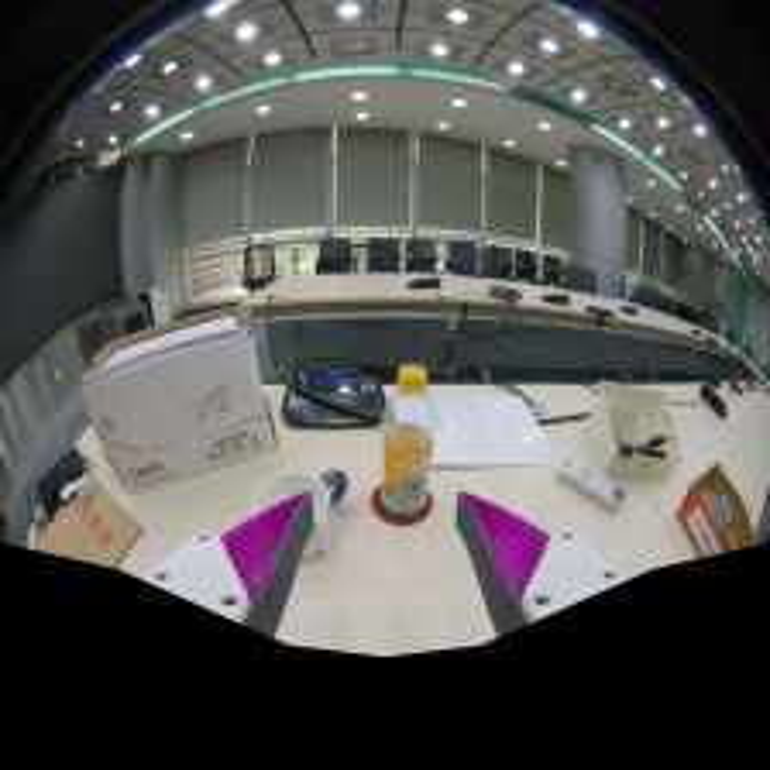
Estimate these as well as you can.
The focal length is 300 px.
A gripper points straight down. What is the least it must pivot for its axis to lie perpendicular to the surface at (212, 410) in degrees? 87 deg
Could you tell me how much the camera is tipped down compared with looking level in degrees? 29 deg
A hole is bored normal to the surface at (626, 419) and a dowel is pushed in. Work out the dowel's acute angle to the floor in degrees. 3 deg
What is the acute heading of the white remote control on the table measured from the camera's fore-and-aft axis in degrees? 37 deg
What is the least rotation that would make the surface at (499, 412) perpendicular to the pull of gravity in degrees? 3 deg
